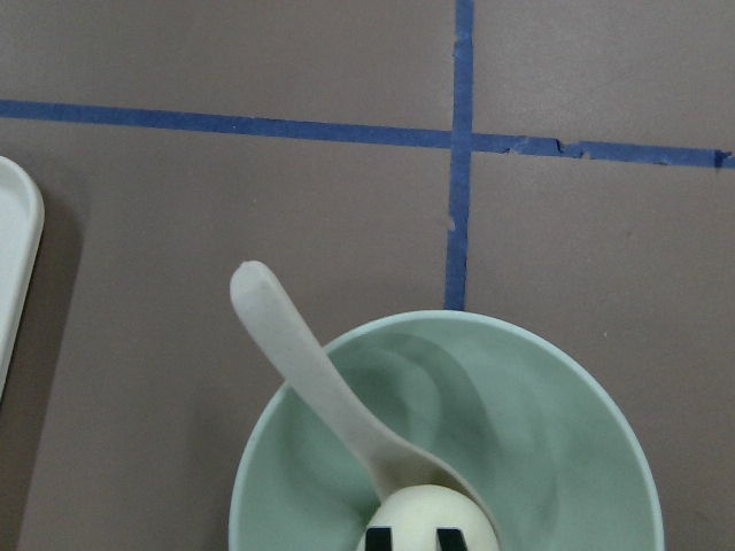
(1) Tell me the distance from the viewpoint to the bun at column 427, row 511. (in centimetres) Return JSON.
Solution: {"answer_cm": 16.5}
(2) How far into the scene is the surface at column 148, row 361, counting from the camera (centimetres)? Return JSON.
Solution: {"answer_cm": 23.5}
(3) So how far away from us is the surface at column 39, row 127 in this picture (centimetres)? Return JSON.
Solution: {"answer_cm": 26.6}
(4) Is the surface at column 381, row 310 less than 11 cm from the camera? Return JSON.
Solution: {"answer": false}
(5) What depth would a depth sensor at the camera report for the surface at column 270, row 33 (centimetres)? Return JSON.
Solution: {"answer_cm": 27.8}
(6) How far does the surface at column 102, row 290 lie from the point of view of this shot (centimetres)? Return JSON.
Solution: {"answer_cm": 24.3}
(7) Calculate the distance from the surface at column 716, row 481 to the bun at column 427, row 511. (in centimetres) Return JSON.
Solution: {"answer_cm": 13.9}
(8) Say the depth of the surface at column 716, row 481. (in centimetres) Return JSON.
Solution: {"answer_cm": 22.1}
